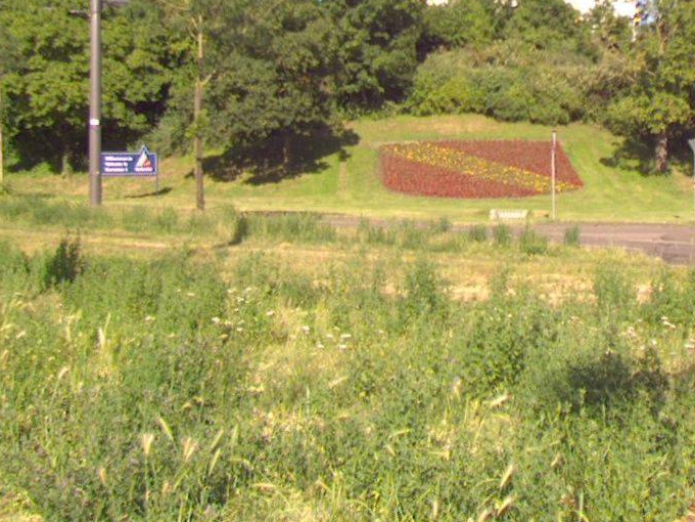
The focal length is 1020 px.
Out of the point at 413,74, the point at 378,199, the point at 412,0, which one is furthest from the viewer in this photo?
the point at 413,74

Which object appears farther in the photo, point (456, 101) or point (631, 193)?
point (456, 101)

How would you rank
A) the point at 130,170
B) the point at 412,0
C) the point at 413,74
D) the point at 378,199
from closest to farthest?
the point at 378,199 < the point at 130,170 < the point at 412,0 < the point at 413,74

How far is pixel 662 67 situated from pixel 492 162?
351 inches

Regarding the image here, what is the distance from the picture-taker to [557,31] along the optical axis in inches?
2393

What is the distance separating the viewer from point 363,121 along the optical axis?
2132 inches

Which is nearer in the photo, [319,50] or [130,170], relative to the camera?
[130,170]

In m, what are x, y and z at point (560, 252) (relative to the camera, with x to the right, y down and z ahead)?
(3.69, -0.14, 17.42)

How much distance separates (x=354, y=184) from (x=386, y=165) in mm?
2377

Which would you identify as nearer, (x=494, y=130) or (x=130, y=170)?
(x=130, y=170)

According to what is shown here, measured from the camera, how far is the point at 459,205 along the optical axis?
135ft

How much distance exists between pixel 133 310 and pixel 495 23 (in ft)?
184

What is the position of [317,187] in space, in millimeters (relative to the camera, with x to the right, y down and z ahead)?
(-1301, -3253, 46155)

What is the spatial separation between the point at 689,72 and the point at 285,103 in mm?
17456

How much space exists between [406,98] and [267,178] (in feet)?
32.3

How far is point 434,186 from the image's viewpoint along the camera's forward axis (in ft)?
145

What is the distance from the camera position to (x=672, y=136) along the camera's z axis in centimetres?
5047

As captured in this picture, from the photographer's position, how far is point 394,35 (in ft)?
177

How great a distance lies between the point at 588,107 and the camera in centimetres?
5254

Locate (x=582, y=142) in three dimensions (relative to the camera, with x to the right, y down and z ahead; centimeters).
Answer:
(1186, -574, 5031)

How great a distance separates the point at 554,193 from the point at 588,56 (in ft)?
56.7

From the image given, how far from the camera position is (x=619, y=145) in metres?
50.2

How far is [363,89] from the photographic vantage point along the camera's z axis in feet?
173
